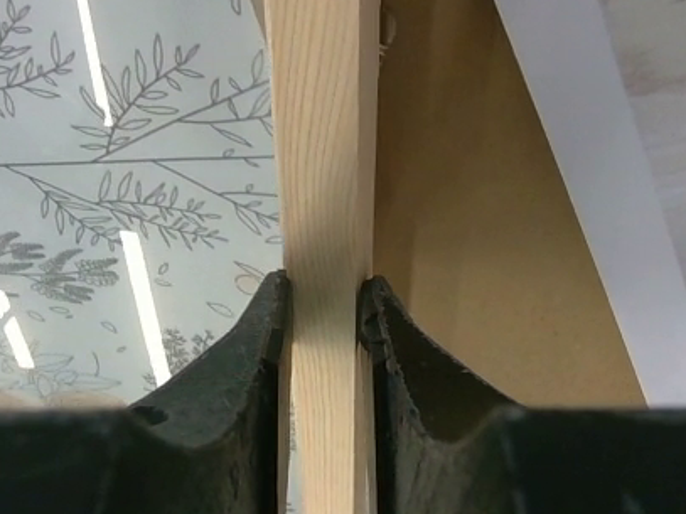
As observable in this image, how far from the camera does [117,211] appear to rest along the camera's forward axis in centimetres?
17.3

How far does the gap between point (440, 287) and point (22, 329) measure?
0.14m

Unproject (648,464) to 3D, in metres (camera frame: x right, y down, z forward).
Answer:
(0.015, 0.010, 0.033)

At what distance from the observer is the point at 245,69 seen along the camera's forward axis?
14.1 centimetres

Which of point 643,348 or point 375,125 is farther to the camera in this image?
point 643,348

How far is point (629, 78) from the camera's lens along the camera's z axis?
12.4 centimetres

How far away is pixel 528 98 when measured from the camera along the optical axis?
0.13m

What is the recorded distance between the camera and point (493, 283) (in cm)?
16.2

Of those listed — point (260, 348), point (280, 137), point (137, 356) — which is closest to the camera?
point (260, 348)

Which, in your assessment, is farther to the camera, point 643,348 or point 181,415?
point 643,348

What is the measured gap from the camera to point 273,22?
0.365 ft

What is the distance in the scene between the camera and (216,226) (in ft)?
0.56

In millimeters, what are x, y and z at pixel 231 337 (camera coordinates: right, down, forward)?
(-18, 13, 107)

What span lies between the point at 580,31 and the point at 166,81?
88mm

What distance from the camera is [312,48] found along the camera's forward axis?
11.2 cm

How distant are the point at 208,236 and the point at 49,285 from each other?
5.9 cm

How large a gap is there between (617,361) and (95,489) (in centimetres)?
16.1

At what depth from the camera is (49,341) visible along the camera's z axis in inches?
8.39

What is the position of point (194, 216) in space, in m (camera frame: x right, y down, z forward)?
(-0.038, -0.011, 0.169)

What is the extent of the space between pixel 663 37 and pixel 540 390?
0.328 feet

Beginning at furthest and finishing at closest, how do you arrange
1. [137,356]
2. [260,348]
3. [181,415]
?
1. [137,356]
2. [260,348]
3. [181,415]

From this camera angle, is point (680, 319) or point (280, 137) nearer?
point (280, 137)

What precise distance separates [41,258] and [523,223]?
135mm
